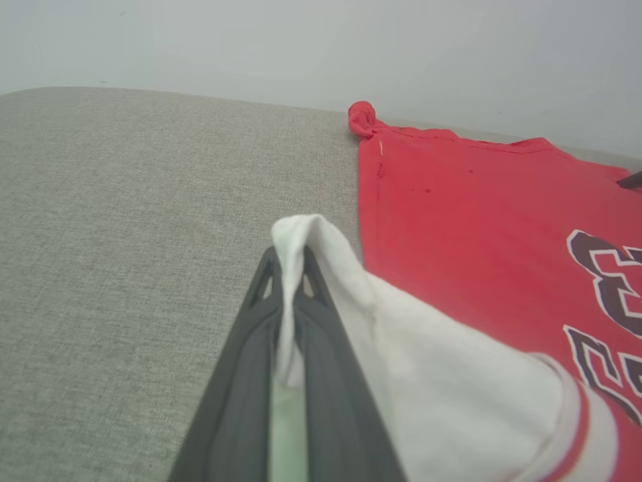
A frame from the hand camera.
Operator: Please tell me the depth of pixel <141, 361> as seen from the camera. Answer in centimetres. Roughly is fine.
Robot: approx. 14 centimetres
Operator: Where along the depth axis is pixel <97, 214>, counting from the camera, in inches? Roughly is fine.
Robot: approx. 8 inches
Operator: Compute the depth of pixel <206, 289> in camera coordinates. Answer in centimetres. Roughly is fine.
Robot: approx. 17 centimetres
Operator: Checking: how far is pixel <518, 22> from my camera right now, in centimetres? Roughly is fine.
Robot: approx. 46 centimetres
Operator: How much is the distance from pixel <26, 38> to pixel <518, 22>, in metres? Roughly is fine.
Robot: approx. 0.77 metres
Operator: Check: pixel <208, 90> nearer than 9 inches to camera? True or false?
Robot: false
